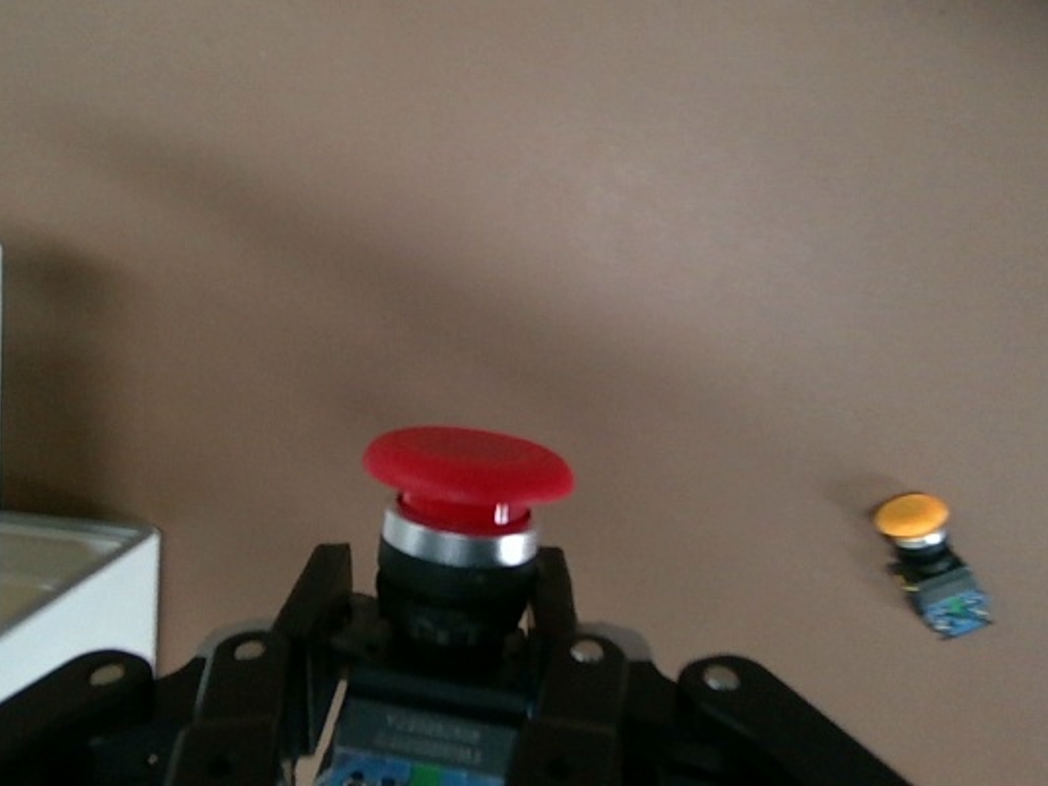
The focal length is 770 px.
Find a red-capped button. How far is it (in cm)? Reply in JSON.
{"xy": [473, 481], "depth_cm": 14.0}
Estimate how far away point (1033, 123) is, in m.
0.443
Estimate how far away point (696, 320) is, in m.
0.478
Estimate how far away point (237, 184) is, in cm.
50.6
